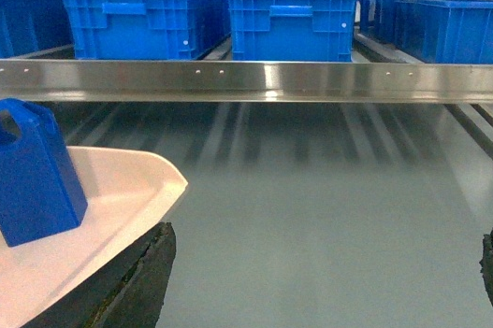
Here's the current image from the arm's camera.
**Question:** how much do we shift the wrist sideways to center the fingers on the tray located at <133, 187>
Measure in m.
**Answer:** 0.141 meters to the left

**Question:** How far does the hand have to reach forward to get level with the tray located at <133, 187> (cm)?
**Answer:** about 17.0 centimeters

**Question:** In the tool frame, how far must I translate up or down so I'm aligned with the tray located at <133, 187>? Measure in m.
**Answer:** 0.106 meters down

